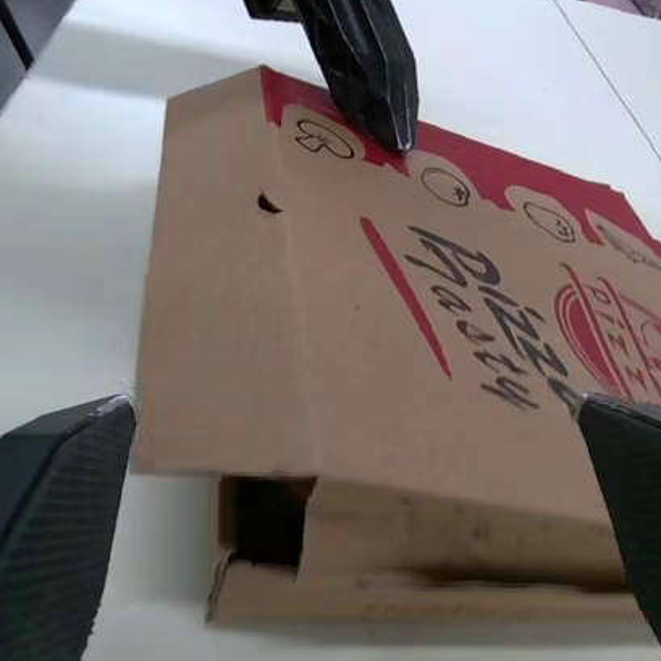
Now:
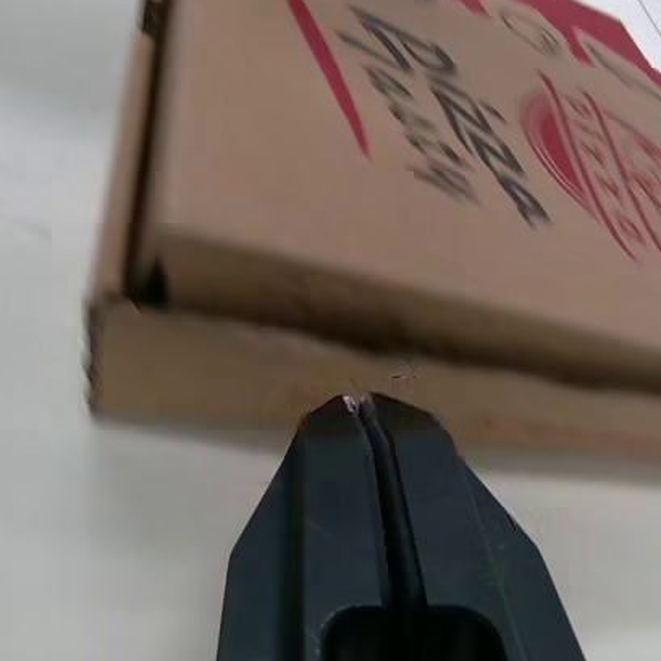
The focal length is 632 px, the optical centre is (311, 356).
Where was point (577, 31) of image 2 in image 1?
[588, 213]
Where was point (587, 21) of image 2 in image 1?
[594, 201]
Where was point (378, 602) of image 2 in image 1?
on the gripper
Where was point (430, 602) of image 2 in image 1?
on the gripper
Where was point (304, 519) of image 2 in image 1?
on the gripper
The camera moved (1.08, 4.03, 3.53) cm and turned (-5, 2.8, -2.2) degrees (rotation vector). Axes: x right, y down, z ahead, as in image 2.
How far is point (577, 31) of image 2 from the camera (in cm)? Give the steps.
In image 1: (588, 213)
Lens distortion: small
Without the rotation = (588, 213) rotated by (5, -2.8, 2.2) degrees = (564, 168)
Shift in y = 168 - 31 = 137 px
Pixels from centre = 168 - 356 = -188 px
Depth = (focal length × move down - pixels from centre × move ahead) / shift = (632 × 4.03 - (-188) × 3.53) / 137 = (2546.96 - (-663.64)) / 137 = 3210.6 / 137 = 23.4 cm
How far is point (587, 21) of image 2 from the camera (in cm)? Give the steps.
In image 1: (594, 201)
Lens distortion: small
Without the rotation = (594, 201) rotated by (5, -2.8, 2.2) degrees = (571, 156)
Shift in y = 156 - 21 = 135 px
Pixels from centre = 156 - 356 = -200 px
Depth = (focal length × move down - pixels from centre × move ahead) / shift = (632 × 4.03 - (-200) × 3.53) / 135 = (2546.96 - (-706)) / 135 = 3252.96 / 135 = 24.1 cm
